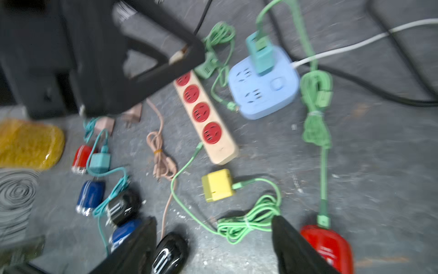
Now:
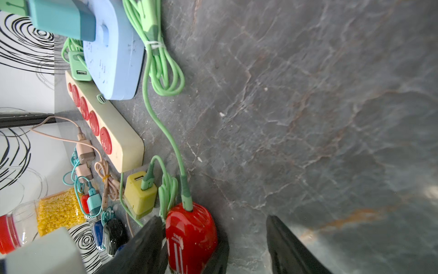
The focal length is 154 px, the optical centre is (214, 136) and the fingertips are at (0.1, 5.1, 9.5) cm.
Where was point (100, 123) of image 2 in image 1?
[212, 117]
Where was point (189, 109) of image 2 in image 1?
[307, 158]
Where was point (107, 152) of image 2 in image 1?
[207, 141]
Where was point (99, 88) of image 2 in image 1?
[238, 100]
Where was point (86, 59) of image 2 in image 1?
[234, 74]
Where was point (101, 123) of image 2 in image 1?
[214, 117]
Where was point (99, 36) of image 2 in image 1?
[269, 77]
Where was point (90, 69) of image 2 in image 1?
[234, 82]
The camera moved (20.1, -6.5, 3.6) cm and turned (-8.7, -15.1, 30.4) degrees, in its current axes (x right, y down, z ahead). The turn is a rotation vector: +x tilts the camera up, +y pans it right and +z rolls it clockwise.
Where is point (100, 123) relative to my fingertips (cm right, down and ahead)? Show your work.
Same point in image 1: (212, 117)
Lens distortion: small
With the camera's turn undone = (212, 117) rotated by (8.7, 15.1, -30.4) degrees = (236, 86)
Parallax in x = 236 − 100 = 136 px
Pixels from centre = 236 − 214 = 22 px
Depth = (focal length × move right − pixels from centre × move ahead) / parallax = (154 × 20.1 − 22 × 3.6) / 136 = (3095.4 − 79.2) / 136 = 3016.2 / 136 = 22.2 cm
Right of the camera ≈ -16.4 cm
Down from the camera ≈ -1.7 cm
Offset = (right, down, depth) − fingertips = (-16.4, -1.7, 22.2) − (0.1, 5.1, 9.5) = (-16.5, -6.8, 12.7) cm
Would the fingertips close on that exact spot? no
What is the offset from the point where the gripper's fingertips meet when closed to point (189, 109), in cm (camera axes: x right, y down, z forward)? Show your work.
Same point in image 1: (307, 158)
Lens distortion: small
With the camera's turn undone = (307, 158) rotated by (8.7, 15.1, -30.4) degrees = (366, 63)
Parallax in x = 366 − 189 = 177 px
Pixels from centre = 366 − 214 = 152 px
Depth = (focal length × move right − pixels from centre × move ahead) / parallax = (154 × 20.1 − 152 × 3.6) / 177 = (3095.4 − 547.2) / 177 = 2548.2 / 177 = 14.4 cm
Right of the camera ≈ -2.4 cm
Down from the camera ≈ -2.3 cm
Offset = (right, down, depth) − fingertips = (-2.4, -2.3, 14.4) − (0.1, 5.1, 9.5) = (-2.5, -7.4, 4.9) cm
Would the fingertips close on that exact spot? no
